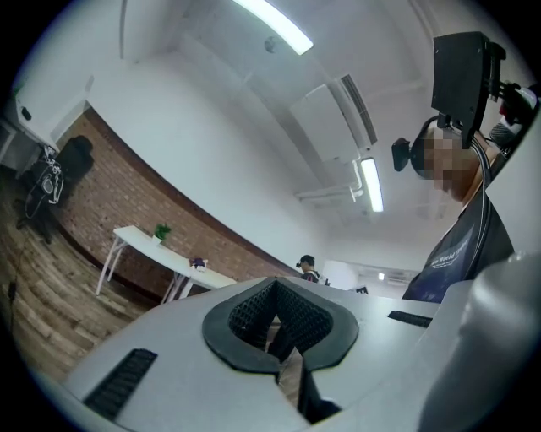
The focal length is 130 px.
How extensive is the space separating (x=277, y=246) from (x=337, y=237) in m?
2.08

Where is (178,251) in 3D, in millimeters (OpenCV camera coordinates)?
(-1290, 488, 1474)

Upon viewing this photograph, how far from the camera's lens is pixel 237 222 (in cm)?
192.2

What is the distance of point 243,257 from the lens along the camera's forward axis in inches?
83.97

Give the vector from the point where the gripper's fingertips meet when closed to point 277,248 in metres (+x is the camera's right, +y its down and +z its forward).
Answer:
(0.065, 0.587, 2.361)

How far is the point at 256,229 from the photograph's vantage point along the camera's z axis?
2.16 metres

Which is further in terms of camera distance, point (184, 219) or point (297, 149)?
point (297, 149)

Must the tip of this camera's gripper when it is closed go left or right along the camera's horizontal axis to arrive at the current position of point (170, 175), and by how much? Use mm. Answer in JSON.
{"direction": "left", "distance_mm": 1295}

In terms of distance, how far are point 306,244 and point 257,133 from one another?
8.811ft

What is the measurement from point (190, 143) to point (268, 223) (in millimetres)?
1778

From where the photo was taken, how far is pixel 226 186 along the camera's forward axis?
1813 millimetres

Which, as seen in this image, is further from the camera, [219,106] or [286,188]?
[286,188]

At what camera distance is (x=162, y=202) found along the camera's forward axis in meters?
1.35

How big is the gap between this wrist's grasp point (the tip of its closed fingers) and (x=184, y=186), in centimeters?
180.1

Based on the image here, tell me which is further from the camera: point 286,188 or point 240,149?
point 286,188

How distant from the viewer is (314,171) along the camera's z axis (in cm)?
247.9

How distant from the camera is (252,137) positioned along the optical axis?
207.3 cm

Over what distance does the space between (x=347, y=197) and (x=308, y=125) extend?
4.522 ft

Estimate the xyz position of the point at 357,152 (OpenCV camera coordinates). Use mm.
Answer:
(1100, -839, 1404)

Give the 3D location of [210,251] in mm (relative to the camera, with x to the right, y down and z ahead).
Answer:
(-956, 538, 1766)

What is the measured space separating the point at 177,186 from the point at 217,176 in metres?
0.56

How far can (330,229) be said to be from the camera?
377.8 cm

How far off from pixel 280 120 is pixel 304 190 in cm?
161.1

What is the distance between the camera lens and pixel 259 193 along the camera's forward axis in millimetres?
2203

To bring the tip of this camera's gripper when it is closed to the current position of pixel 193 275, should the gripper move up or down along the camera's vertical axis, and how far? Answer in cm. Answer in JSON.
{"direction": "down", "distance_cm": 56.0}
